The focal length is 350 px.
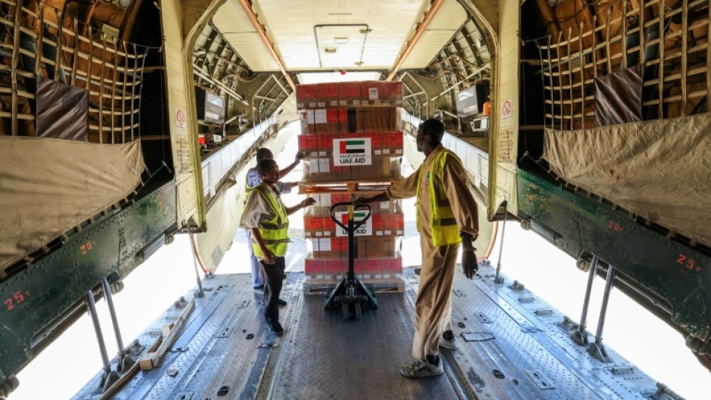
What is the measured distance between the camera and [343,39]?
880cm

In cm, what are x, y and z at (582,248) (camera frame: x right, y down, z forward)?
(279, 59, 432)

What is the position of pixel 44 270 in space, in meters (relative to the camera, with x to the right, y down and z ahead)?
(-2.72, 0.61, 3.08)

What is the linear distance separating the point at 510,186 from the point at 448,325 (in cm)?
279

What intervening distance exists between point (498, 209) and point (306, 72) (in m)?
8.92

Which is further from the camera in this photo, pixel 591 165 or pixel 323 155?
pixel 323 155

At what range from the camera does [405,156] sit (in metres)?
19.0

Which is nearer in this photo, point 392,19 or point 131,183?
point 131,183

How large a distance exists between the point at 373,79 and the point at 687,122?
548 inches

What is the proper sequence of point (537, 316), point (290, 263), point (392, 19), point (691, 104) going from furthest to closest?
point (290, 263), point (392, 19), point (537, 316), point (691, 104)

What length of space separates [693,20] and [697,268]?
7.10 ft

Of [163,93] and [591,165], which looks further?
[163,93]

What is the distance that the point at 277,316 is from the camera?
14.8ft

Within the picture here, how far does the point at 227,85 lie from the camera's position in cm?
1151

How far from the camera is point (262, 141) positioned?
1306 cm

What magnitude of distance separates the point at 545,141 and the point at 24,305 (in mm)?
6038

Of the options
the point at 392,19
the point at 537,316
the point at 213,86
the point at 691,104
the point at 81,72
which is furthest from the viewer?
the point at 213,86

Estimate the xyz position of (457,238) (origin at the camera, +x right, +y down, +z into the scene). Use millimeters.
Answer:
(947, 359, 3285)

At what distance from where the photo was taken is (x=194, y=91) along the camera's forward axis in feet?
19.3

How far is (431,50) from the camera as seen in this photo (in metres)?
10.1

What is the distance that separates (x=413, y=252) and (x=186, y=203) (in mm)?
11409

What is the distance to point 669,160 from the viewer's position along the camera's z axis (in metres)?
2.88

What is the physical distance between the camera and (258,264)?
5883mm
